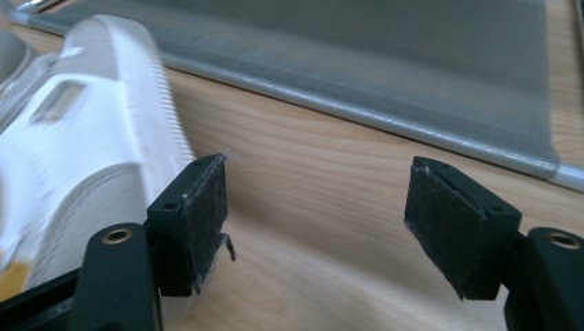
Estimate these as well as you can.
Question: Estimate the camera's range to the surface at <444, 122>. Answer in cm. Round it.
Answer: 19

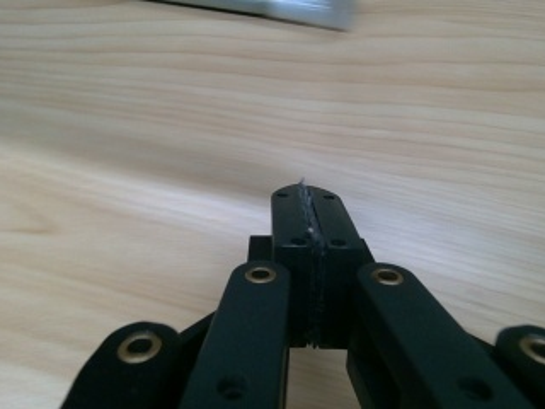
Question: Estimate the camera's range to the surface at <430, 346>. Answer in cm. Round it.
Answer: 5

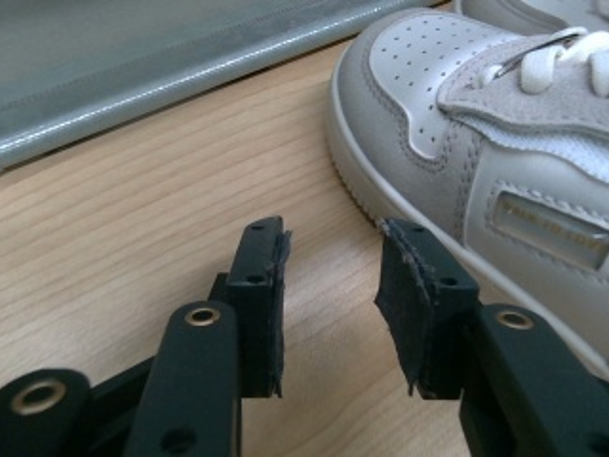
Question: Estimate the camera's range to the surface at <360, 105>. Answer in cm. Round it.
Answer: 13

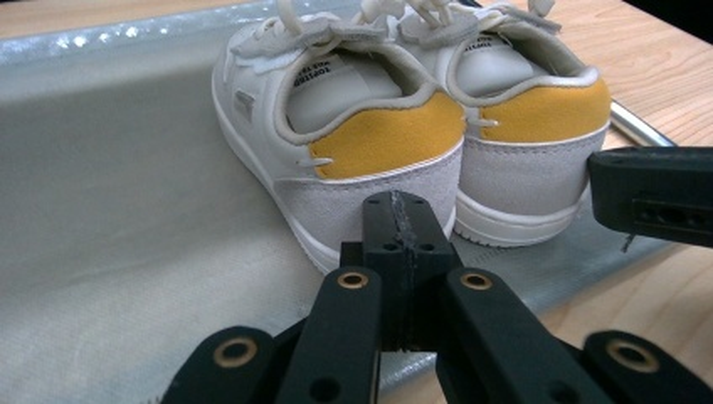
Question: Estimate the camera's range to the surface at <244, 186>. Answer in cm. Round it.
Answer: 17

